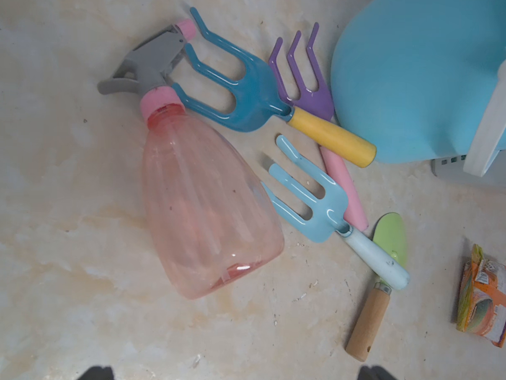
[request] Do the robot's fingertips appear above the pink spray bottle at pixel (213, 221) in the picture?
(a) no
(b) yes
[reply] (a)
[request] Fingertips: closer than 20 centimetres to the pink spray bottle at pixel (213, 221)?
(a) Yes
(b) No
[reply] (a)
